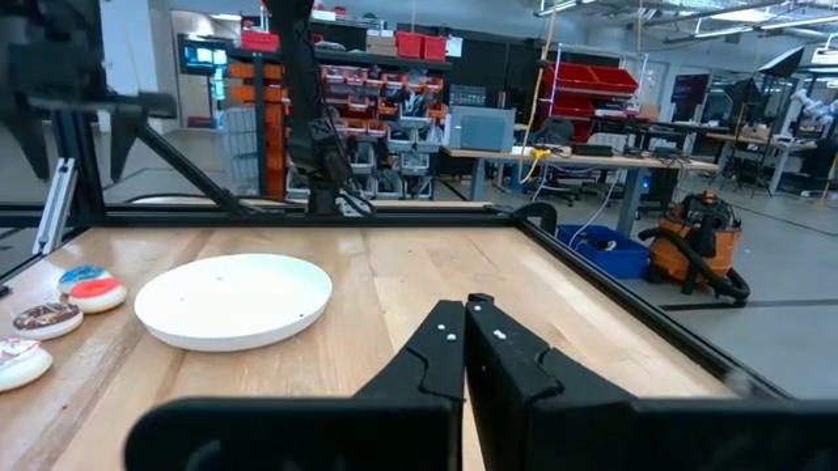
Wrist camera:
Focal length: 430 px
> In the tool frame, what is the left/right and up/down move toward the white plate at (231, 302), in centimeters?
The alignment correction needed for the white plate at (231, 302) in the gripper's frame is 21.8 centimeters to the left and 17.4 centimeters down.
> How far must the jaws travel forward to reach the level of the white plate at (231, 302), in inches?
12.2 inches in the pointing direction.
